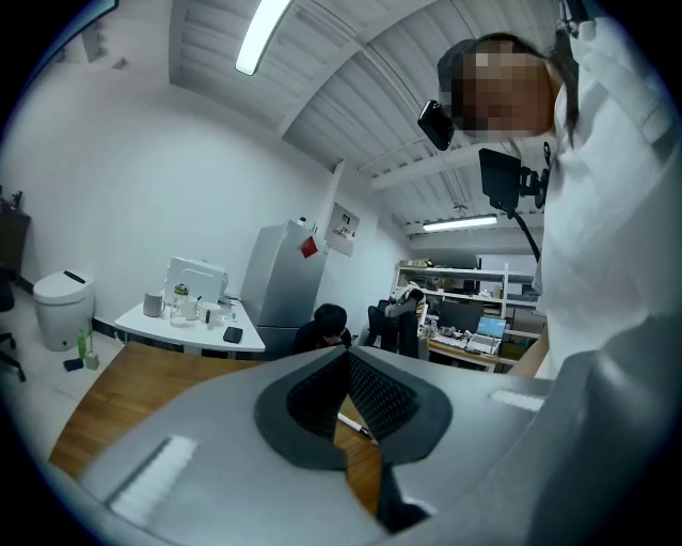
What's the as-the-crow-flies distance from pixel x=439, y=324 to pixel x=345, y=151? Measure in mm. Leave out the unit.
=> 2873
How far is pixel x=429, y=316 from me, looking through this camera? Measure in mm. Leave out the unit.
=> 2406
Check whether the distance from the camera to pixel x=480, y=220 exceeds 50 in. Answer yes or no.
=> yes
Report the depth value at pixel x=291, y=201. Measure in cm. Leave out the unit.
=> 181.9
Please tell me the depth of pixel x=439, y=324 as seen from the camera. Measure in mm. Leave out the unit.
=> 2132
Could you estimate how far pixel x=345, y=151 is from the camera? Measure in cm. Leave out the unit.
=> 195.2
